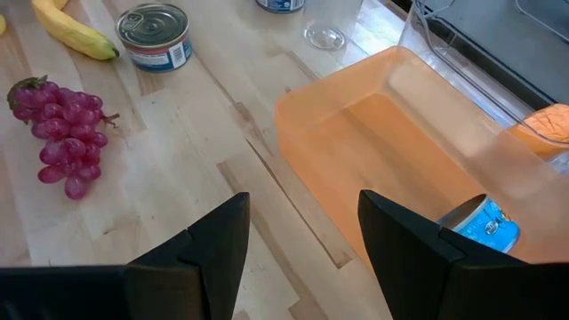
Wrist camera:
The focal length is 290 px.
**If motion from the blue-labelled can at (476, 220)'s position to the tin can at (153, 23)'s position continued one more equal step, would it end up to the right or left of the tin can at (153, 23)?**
Left

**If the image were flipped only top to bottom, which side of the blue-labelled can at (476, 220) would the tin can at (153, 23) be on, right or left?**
Left

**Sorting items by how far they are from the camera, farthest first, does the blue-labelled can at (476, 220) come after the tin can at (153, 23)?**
Yes

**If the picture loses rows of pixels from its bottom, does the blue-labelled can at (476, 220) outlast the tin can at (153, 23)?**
No

